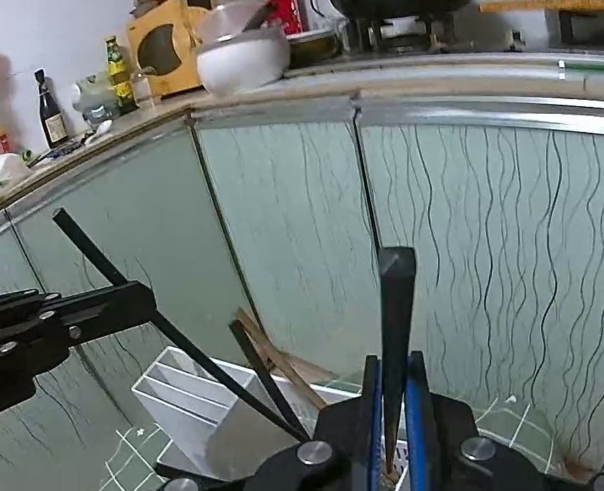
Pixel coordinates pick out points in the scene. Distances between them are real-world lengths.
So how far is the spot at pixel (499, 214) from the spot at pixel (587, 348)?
approx. 24 cm
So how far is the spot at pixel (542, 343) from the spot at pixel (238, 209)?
approx. 67 cm
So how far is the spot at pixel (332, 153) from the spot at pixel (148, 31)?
approx. 89 cm
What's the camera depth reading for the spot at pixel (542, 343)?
approx. 56 cm
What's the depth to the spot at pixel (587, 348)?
approx. 50 cm
